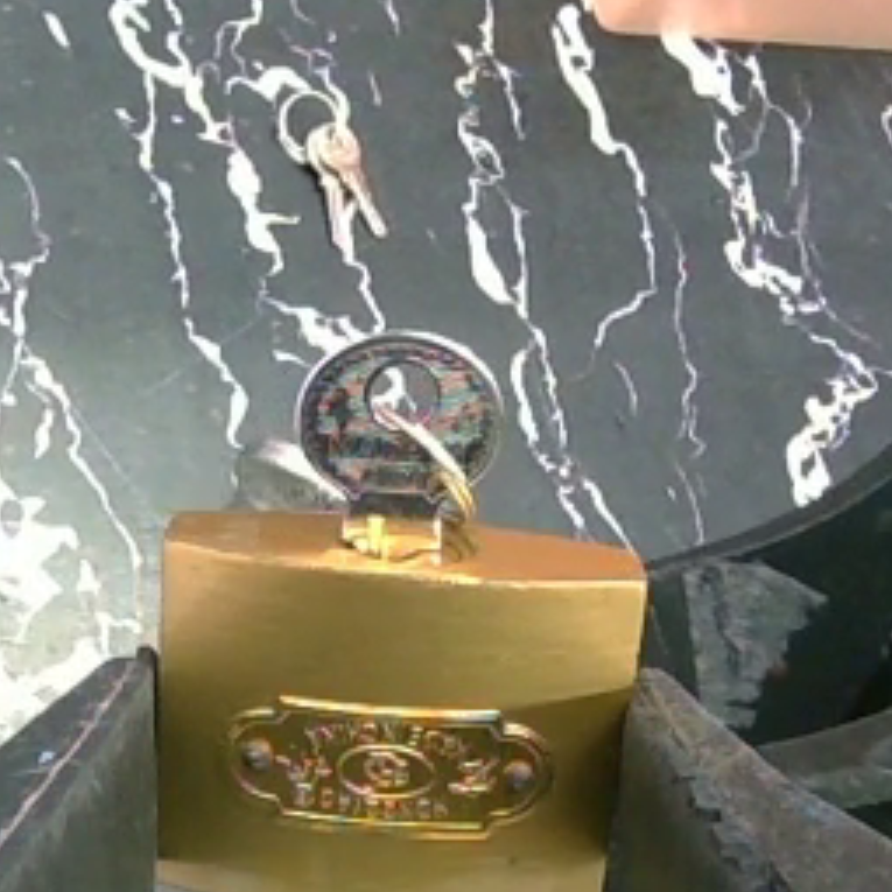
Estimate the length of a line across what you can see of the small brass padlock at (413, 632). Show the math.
True size ≈ 4.6 cm
Edges: (162, 620), (637, 643)
Size in pixels = √((637 − 162)² + (643 − 620)²) = 476 px
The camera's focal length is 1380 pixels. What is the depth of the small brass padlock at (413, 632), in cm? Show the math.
Distance from the camera = focal length × true size / size in pixels = 1380 × 4.6 / 476 = 13.3 cm
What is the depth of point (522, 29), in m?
0.430
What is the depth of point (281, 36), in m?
0.388
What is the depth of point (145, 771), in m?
0.135
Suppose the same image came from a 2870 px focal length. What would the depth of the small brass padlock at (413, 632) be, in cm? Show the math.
Distance from the camera = focal length × true size / size in pixels = 2870 × 4.6 / 476 = 27.7 cm
